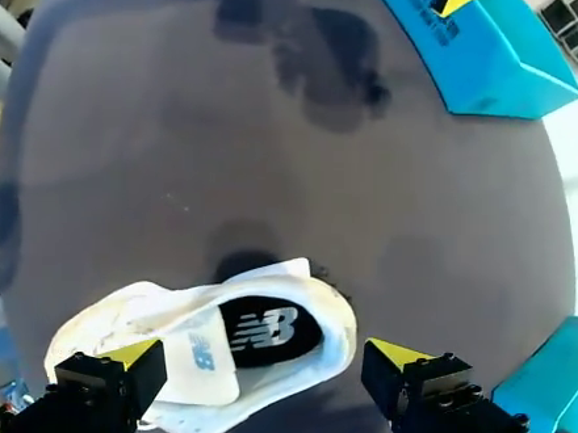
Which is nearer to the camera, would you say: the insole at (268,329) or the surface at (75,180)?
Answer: the insole at (268,329)
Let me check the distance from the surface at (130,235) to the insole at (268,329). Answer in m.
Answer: roughly 0.161 m
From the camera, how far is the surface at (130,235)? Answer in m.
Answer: roughly 0.239 m
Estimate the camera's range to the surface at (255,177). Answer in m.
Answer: roughly 0.265 m
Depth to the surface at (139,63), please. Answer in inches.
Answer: roughly 10.6 in
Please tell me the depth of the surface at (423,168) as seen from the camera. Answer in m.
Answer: roughly 0.294 m
